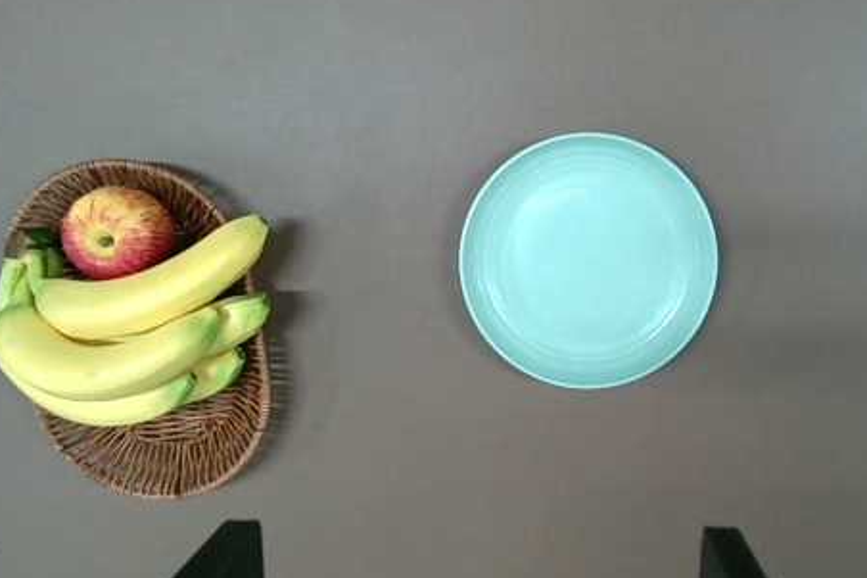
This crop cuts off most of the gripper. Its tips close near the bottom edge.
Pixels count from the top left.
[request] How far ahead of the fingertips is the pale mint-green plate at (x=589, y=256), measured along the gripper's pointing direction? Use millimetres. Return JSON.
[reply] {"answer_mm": 434}
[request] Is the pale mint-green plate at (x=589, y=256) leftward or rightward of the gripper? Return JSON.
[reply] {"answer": "right"}
